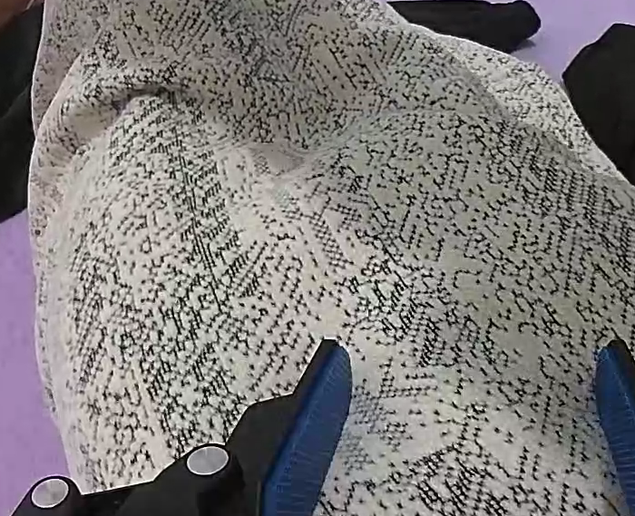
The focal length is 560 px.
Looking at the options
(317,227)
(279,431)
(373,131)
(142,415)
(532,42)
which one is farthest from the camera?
(532,42)

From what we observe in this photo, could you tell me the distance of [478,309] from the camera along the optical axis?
0.417 feet

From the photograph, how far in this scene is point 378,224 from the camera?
14.6 cm

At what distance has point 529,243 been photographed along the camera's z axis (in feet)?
0.461

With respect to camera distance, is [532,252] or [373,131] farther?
[373,131]

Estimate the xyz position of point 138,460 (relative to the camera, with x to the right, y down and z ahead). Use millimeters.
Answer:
(-41, 43, 114)

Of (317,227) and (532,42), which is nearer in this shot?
(317,227)

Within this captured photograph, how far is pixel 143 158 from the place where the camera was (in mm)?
165

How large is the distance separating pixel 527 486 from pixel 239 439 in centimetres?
5.4

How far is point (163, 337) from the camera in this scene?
0.129 m

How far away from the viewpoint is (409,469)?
0.099 metres

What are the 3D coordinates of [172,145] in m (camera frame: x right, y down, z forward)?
(-0.045, -0.033, 0.167)

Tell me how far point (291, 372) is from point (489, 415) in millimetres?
42

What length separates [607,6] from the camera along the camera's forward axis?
538mm

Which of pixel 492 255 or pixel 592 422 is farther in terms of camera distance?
pixel 492 255

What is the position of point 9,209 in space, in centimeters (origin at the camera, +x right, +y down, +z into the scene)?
(-25.3, -3.4, 40.7)

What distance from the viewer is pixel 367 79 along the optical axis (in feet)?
0.631

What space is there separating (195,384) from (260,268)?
1.31 inches

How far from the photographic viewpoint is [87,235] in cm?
15.6

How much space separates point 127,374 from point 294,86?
4.32 inches

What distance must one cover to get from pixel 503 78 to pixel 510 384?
0.586ft

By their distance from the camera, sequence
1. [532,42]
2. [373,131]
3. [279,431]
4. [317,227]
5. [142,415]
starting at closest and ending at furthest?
[279,431] < [142,415] < [317,227] < [373,131] < [532,42]

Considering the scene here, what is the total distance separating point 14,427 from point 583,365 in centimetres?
27.9
